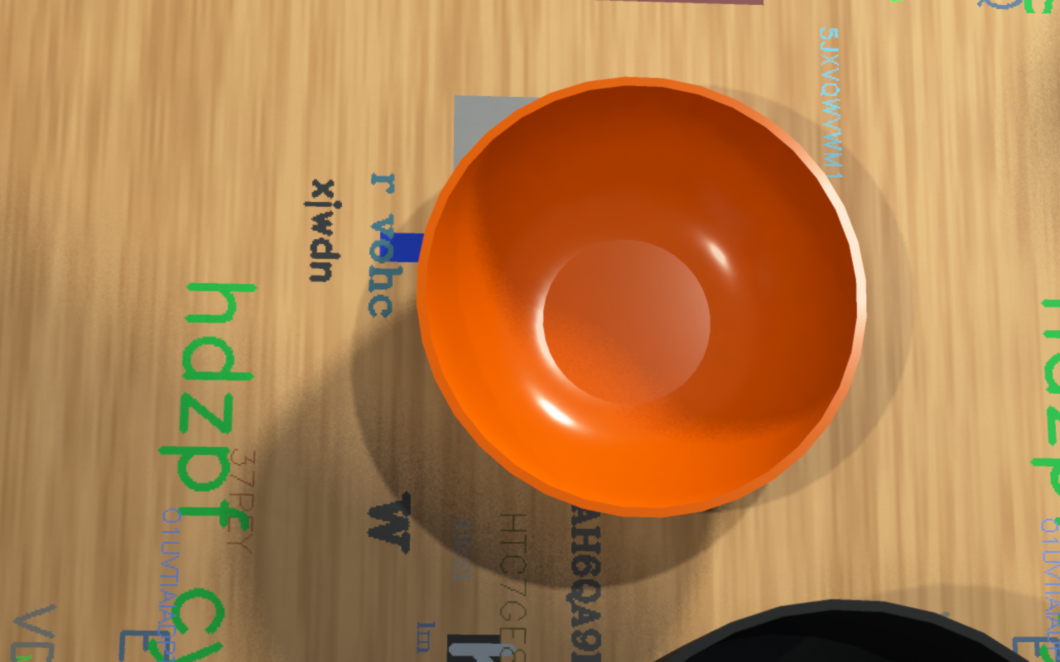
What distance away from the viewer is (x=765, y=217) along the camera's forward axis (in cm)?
61.8

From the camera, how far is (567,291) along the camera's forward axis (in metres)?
0.62

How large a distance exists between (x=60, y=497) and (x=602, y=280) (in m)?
0.19

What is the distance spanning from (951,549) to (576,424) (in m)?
0.13

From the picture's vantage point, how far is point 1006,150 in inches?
25.61

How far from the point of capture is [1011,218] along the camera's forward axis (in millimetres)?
645

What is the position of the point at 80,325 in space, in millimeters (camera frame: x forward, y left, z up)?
(615, 150, 2)

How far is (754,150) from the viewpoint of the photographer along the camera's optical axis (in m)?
0.61

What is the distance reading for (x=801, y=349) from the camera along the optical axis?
60.7cm

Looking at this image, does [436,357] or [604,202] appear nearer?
[436,357]

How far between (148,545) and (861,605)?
0.764ft

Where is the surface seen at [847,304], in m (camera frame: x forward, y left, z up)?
(0.591, -0.102, 0.008)

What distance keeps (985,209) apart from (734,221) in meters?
0.09

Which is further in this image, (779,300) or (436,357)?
(779,300)

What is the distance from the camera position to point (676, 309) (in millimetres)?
626

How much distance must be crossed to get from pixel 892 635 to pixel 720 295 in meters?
0.13

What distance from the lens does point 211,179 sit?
0.63m

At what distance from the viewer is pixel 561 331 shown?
622 millimetres

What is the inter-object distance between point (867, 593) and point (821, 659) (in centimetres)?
2.8

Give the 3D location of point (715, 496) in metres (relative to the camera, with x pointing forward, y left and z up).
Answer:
(0.570, -0.057, -0.051)
